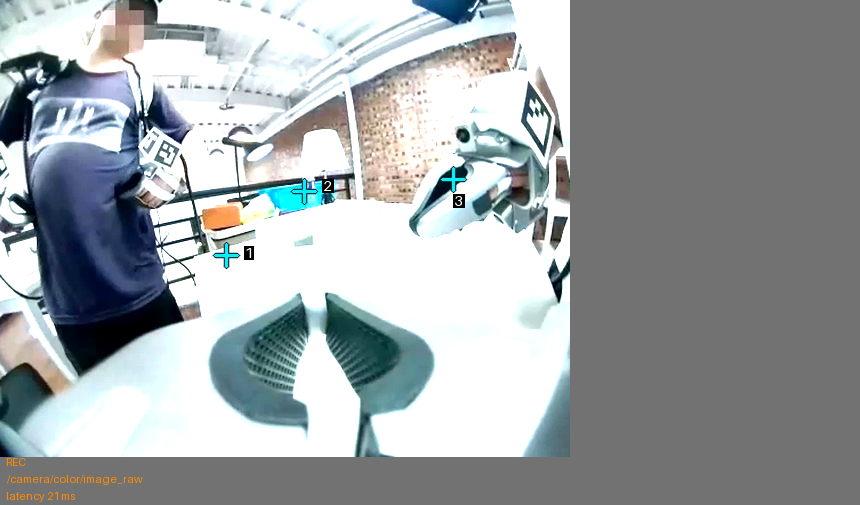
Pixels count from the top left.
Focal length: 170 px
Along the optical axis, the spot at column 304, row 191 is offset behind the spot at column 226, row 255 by 493 millimetres.
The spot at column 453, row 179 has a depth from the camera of 131 millimetres.
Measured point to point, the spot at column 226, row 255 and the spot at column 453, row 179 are 452 millimetres apart.
